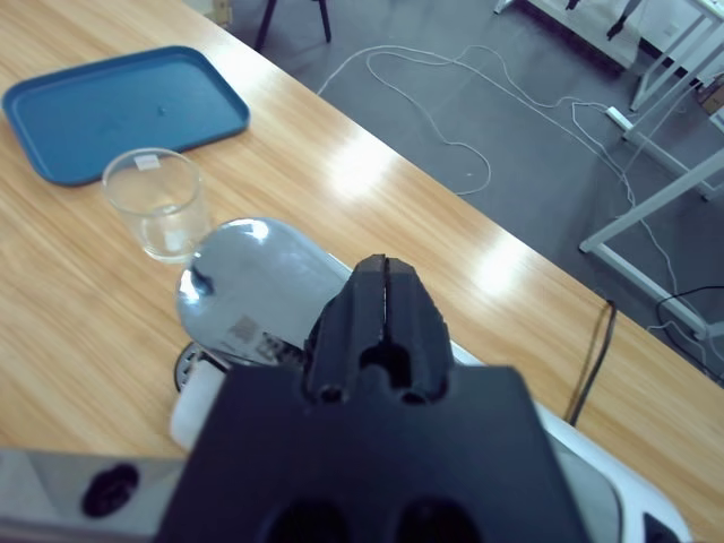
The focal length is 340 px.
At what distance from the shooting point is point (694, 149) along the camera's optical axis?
8.139ft

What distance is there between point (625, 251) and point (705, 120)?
2.310 metres

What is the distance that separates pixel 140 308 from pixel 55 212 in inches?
5.30

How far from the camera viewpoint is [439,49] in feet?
6.926

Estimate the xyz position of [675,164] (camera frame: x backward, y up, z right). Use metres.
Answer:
(-2.245, 0.843, 2.082)

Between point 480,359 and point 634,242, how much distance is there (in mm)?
1975

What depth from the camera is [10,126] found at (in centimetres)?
34.3

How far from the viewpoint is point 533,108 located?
212.1 cm

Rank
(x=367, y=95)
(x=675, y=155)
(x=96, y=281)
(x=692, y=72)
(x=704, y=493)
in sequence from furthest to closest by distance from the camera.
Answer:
(x=675, y=155)
(x=692, y=72)
(x=367, y=95)
(x=704, y=493)
(x=96, y=281)

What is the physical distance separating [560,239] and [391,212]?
5.008ft

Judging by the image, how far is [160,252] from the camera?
1.028ft

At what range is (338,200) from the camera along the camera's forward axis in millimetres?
423

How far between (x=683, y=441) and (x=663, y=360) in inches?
4.14

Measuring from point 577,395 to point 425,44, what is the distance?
236.3cm

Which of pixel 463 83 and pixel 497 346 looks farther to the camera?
pixel 463 83

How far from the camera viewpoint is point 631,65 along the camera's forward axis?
2.913 m

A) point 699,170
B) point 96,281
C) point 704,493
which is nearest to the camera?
point 96,281

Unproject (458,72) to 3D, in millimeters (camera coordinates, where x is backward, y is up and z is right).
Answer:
(-2051, 1317, 535)

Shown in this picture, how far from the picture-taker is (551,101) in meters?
2.220

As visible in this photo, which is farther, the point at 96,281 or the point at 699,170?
the point at 699,170

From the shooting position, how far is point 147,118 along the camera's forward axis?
39.3cm

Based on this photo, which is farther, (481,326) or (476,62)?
(476,62)

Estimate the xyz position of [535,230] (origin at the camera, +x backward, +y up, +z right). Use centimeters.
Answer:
(-163.5, 28.1, 80.0)
